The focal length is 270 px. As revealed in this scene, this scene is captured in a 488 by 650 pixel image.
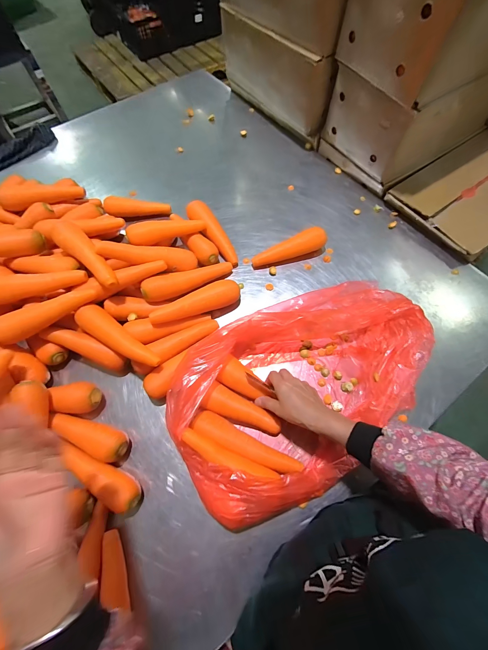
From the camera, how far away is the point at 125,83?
1974 millimetres

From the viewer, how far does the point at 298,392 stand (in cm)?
43.7

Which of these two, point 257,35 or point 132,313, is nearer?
point 132,313

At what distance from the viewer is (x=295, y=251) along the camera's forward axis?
0.635 metres

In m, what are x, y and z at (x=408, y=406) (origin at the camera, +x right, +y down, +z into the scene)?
(0.308, 0.152, 0.506)

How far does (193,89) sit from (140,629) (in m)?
1.326

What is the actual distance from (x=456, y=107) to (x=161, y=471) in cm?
93.5

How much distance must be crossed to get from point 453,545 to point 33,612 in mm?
359

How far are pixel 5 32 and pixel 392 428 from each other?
234.1 centimetres

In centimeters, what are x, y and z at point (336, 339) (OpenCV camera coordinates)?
(19.5, 3.1, 57.1)

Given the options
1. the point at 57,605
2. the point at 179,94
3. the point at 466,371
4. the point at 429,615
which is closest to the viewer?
the point at 429,615

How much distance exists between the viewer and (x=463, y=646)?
16.2cm

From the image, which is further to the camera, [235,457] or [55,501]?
[235,457]

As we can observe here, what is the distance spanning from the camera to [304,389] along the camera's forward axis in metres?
0.447

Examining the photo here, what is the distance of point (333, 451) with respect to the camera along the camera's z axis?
0.460 m

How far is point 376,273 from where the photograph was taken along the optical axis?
63.7 centimetres

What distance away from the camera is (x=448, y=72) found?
48.3 cm

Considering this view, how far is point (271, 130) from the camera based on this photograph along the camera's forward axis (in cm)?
81.6

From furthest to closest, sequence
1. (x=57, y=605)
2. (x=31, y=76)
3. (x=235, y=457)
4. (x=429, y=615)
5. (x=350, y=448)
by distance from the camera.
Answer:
(x=31, y=76) > (x=235, y=457) > (x=350, y=448) > (x=57, y=605) > (x=429, y=615)

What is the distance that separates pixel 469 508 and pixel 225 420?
334mm

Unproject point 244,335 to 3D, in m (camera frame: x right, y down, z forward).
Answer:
(0.002, 0.019, 0.499)

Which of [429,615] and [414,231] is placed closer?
[429,615]

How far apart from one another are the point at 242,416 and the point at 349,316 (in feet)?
0.921
